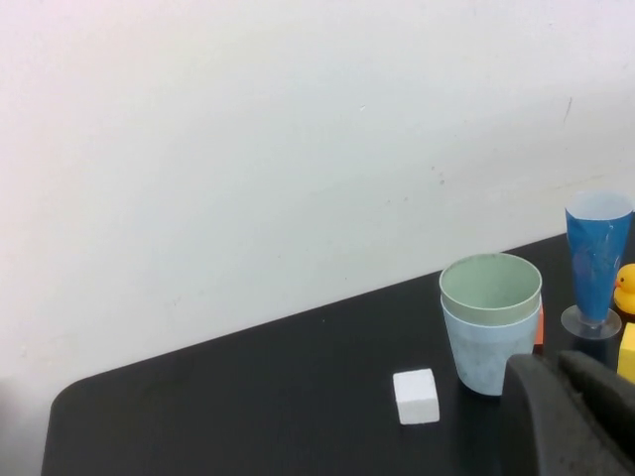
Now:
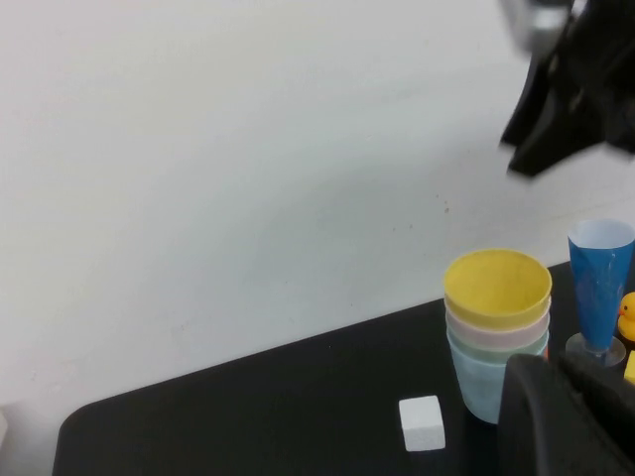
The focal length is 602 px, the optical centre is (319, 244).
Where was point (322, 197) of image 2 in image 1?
[316, 169]
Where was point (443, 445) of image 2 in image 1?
[437, 418]
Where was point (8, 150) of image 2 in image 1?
out of view
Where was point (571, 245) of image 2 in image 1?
[569, 216]
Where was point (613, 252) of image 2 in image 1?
[611, 223]
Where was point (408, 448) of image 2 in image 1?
[402, 421]
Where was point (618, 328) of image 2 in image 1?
[614, 300]
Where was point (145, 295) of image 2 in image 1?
[136, 269]
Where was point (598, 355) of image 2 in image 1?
[594, 327]
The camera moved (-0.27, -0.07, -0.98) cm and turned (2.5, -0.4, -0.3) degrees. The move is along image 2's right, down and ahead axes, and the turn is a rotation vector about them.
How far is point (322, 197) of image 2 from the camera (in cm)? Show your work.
Same point in image 1: (316, 169)
Lens distortion: small
Without the rotation = (316, 169) rotated by (-2.5, 0.4, 0.3) degrees = (321, 196)
Disparity in x = 321 − 322 = -1 px, too small to triangulate
Depth by eye ≈ 62.2 cm
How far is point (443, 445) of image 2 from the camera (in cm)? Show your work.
Same point in image 1: (437, 418)
Lens distortion: small
Without the rotation = (437, 418) rotated by (-2.5, 0.4, 0.3) degrees = (442, 448)
Disparity in y = 448 − 445 = 3 px, too small to triangulate
Depth by eye ≈ 50.9 cm
